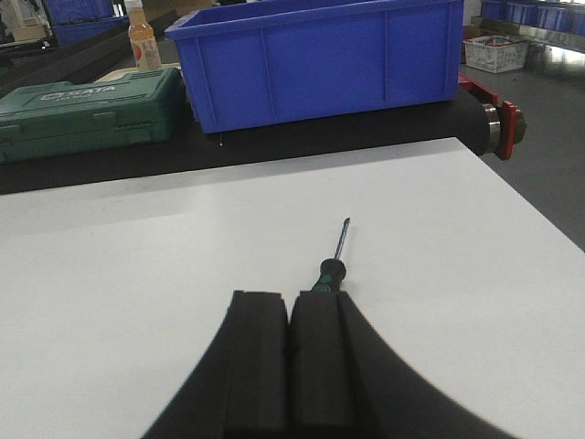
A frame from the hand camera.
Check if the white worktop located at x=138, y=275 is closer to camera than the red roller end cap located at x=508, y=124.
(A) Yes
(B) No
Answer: (A)
